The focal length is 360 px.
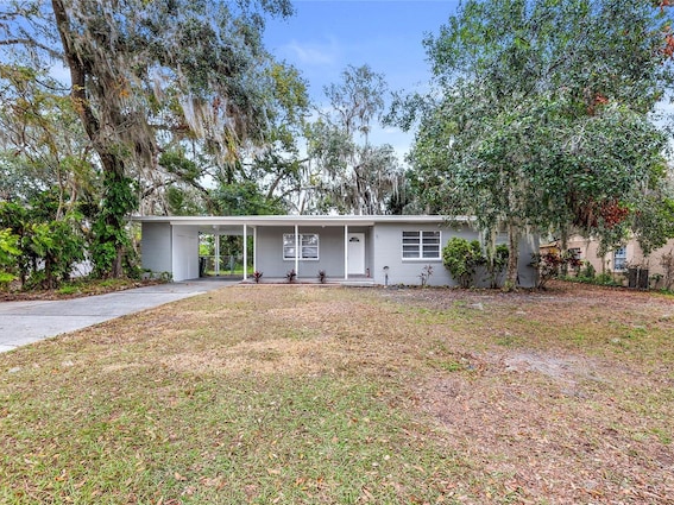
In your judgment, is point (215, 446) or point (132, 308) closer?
point (215, 446)

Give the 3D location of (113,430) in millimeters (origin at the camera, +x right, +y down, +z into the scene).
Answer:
(-1626, 1298, 2612)

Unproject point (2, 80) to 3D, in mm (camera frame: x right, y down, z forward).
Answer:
(-6620, -3412, 7138)

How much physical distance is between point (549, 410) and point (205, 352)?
12.4 ft

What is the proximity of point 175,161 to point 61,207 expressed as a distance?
7618 mm

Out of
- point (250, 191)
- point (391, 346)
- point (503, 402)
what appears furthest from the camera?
point (250, 191)

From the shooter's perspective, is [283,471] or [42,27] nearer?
[283,471]

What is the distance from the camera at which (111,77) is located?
8.99 m

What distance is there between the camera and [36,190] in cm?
1477

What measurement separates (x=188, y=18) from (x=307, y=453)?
8.67m

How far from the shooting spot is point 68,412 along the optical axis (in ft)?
9.44

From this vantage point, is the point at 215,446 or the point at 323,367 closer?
the point at 215,446

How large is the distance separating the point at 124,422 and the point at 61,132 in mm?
9129

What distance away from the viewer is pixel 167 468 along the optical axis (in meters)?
2.19

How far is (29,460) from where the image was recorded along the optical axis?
7.43 ft

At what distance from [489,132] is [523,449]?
14.9ft

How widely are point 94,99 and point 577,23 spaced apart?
11.3 meters

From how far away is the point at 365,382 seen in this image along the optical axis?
11.7ft

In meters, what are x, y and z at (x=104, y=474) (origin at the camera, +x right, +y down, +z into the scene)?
(-1.38, 1.32, 2.13)

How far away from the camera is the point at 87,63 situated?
9.46 metres

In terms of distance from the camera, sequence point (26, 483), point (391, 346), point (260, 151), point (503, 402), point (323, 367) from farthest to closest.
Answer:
point (260, 151), point (391, 346), point (323, 367), point (503, 402), point (26, 483)

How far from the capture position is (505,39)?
6.05m

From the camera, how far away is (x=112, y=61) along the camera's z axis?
8664 mm
